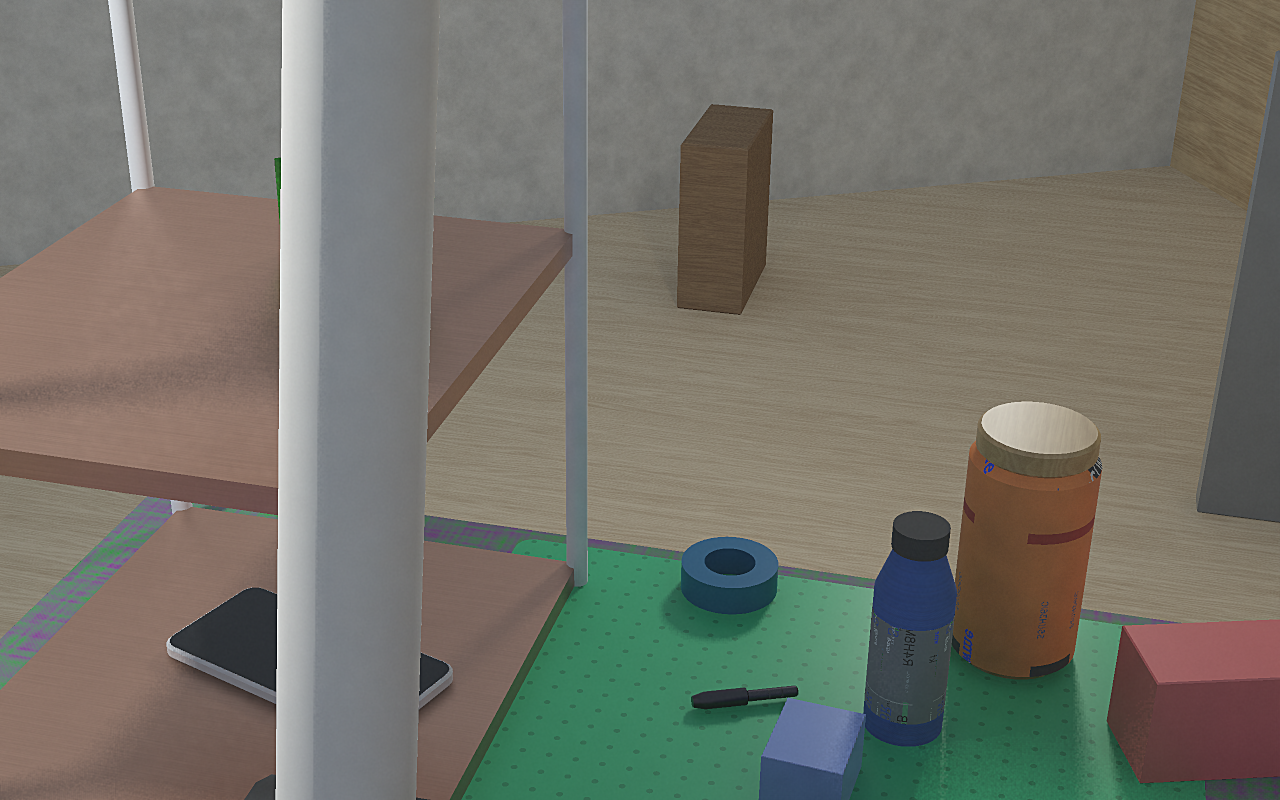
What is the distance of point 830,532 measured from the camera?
294.6cm

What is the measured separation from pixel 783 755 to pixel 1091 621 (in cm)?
27.2

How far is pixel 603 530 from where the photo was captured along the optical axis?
2.942 meters

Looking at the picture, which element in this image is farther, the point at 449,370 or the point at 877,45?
the point at 877,45

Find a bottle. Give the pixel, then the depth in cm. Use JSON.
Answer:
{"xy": [911, 633], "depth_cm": 90.8}

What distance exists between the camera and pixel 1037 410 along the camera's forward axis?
97.7 centimetres

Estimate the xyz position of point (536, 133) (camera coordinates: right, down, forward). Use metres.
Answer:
(-0.251, -0.647, 4.183)

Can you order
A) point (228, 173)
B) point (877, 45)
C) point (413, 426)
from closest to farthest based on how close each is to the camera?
point (413, 426) → point (228, 173) → point (877, 45)

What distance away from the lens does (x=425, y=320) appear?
1.717 ft

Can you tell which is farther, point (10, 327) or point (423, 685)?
point (423, 685)

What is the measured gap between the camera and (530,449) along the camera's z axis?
126.02 inches

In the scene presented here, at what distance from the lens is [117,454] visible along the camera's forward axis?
2.411 ft

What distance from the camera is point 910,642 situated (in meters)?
0.910

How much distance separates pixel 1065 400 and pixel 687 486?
2.759ft

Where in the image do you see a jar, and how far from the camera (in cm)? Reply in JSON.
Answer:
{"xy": [1025, 538], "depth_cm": 95.0}

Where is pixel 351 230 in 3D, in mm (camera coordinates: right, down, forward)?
(-84, -49, 499)

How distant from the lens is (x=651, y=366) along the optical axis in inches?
138.97

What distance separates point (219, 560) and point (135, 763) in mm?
200

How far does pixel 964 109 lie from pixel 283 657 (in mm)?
4129
